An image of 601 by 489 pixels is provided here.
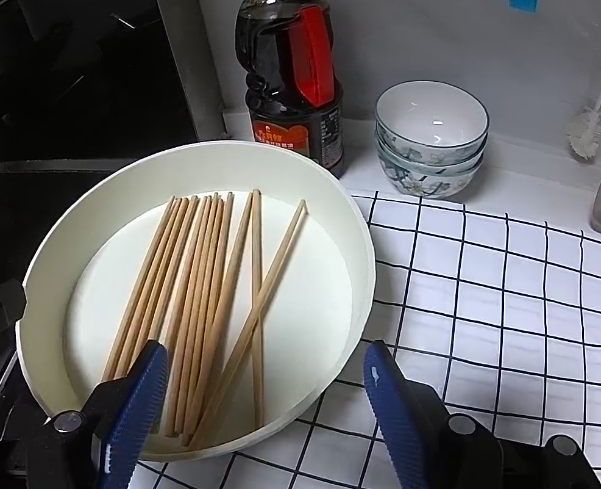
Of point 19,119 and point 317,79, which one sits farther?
point 19,119

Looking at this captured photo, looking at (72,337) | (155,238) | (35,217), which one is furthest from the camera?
(35,217)

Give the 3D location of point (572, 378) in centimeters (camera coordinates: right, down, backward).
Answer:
(24.7, 11.3, -25.4)

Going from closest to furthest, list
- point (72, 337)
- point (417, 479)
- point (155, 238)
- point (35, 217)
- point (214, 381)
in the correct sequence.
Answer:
point (417, 479)
point (214, 381)
point (72, 337)
point (155, 238)
point (35, 217)

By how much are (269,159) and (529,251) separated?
0.274 m

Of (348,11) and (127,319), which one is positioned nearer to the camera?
(127,319)

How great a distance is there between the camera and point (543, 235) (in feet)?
1.081

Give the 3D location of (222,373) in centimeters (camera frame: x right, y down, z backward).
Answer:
(-5.6, 9.5, -25.9)

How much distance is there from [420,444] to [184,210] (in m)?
0.343

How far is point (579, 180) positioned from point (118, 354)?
0.565 m

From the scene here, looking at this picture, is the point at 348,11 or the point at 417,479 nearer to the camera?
the point at 417,479

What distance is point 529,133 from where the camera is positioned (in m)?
0.392

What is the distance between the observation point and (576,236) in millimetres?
322

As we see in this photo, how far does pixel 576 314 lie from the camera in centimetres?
29.2

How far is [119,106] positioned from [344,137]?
0.288m

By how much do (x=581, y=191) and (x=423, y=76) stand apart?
0.265 meters

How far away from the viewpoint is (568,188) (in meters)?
0.406

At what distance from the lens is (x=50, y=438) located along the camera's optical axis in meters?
0.063

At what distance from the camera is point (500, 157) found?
16.61 inches

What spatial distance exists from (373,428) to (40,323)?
288 mm

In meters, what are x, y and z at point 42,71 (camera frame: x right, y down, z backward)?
(-0.346, -0.246, -0.386)

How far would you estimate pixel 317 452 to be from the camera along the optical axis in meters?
0.242

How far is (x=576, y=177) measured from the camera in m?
0.393
